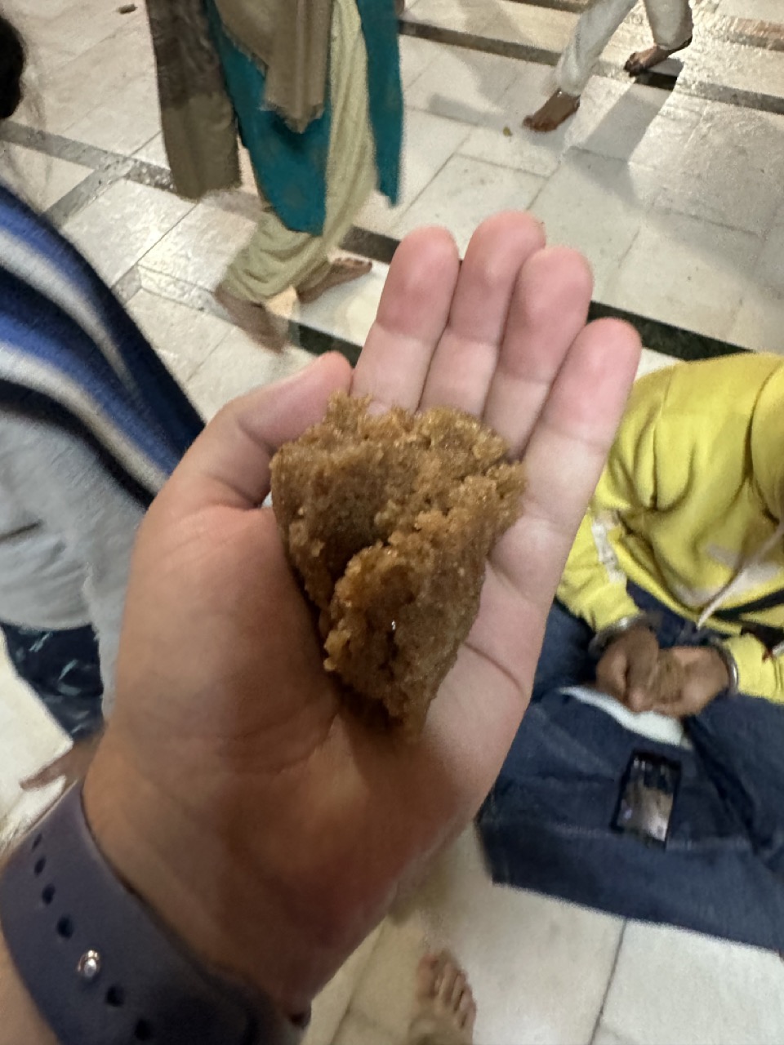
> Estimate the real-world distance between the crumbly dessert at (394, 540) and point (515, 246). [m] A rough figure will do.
Roughly 0.09 meters.
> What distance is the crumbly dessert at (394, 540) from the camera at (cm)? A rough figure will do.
Roughly 25 centimeters.
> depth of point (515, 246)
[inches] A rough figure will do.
Roughly 11 inches.
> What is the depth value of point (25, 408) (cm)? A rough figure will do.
Roughly 27 centimeters.
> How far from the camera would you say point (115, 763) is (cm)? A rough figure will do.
Roughly 26 centimeters.
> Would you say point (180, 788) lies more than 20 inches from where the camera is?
No.
